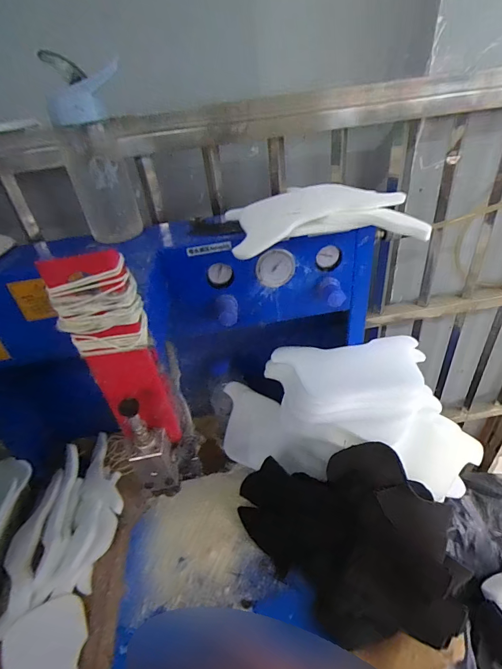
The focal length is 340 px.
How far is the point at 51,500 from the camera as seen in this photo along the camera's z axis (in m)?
0.642

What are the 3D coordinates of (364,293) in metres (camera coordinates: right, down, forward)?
(0.183, -0.067, 0.552)

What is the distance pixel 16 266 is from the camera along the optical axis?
494 millimetres

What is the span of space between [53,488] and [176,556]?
285 millimetres

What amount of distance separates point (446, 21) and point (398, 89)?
0.091 meters

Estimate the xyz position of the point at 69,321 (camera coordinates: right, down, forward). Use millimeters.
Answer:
(-154, -11, 290)

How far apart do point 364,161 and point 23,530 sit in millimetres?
948

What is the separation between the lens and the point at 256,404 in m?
0.640

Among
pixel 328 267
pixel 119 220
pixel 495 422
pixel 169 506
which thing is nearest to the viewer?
pixel 119 220

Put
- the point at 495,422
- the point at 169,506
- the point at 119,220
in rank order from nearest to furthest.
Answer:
the point at 119,220 → the point at 169,506 → the point at 495,422

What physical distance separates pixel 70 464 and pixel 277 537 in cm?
42.9

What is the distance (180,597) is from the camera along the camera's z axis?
514 millimetres

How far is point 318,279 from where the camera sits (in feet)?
1.710

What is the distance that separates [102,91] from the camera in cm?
43.4

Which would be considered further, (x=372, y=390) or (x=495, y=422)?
(x=495, y=422)

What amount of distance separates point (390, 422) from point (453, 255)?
42.6cm

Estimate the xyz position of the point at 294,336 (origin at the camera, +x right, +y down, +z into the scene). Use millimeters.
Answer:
(92, 5, 731)

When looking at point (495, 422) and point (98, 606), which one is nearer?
point (98, 606)

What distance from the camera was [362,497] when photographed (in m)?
0.485

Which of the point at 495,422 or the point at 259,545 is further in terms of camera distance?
the point at 495,422

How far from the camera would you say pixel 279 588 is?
51.1 centimetres

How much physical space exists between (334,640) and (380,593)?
0.090 meters

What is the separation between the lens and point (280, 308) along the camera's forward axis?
0.542 m
